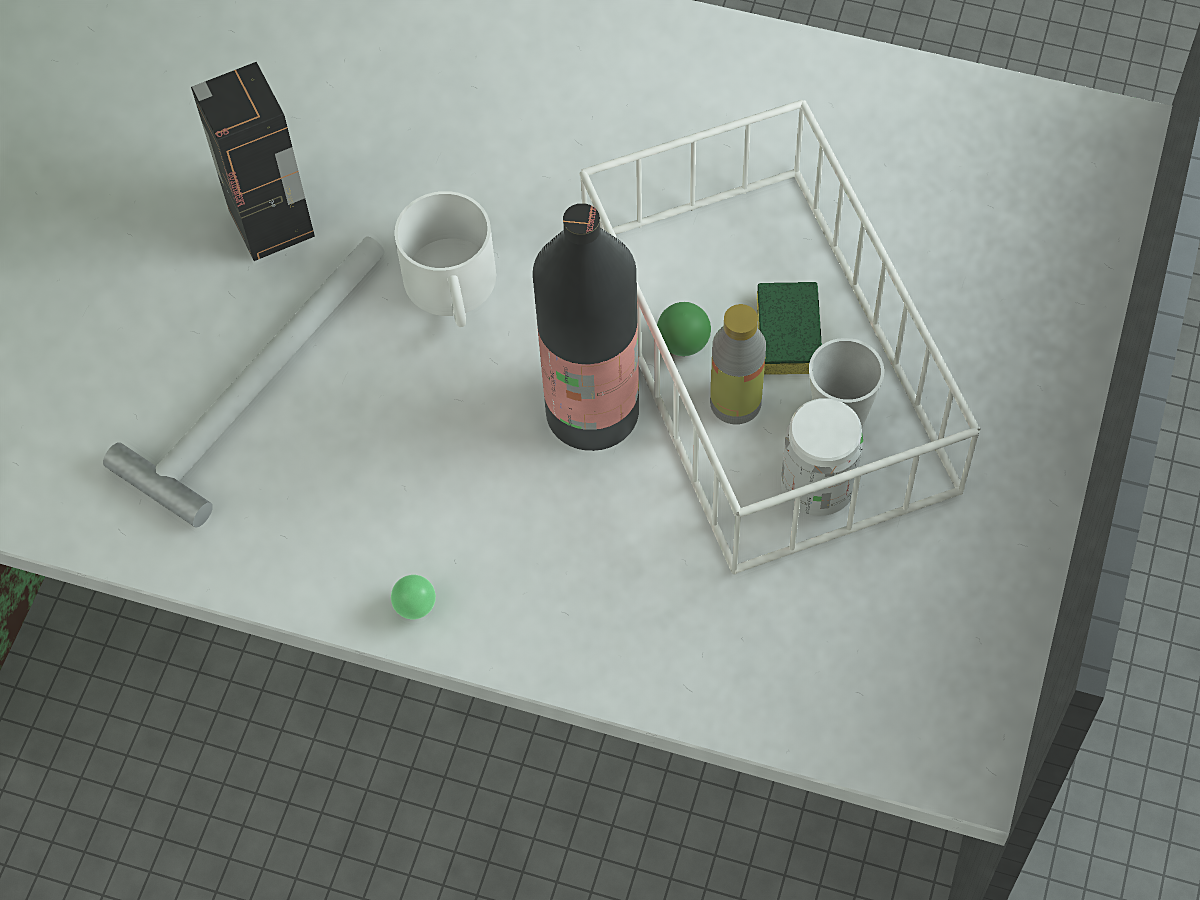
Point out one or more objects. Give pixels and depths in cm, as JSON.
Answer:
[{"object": "hammer", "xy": [237, 396], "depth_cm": 197.9}, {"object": "bottle", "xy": [737, 366], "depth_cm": 188.8}]

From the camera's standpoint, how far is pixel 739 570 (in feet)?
6.226

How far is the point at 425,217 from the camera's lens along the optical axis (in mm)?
2043

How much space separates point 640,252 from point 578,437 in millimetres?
229

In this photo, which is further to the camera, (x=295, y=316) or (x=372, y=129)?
(x=372, y=129)

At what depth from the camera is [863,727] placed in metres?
1.830

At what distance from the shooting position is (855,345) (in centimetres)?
192.3

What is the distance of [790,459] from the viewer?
6.125 feet

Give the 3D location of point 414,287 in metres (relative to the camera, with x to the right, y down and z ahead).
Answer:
(-0.177, -0.155, 2.021)

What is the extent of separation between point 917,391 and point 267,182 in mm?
639

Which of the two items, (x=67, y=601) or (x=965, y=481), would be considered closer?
(x=965, y=481)

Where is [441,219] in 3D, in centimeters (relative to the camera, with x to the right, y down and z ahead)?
(-15.4, -22.4, 205.5)

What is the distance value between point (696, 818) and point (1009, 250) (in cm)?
90.0

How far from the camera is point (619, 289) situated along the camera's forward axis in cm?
176.5

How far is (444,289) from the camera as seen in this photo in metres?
2.004

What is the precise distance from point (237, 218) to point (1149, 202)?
2.938 ft

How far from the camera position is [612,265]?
1753 mm

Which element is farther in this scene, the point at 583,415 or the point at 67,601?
the point at 67,601
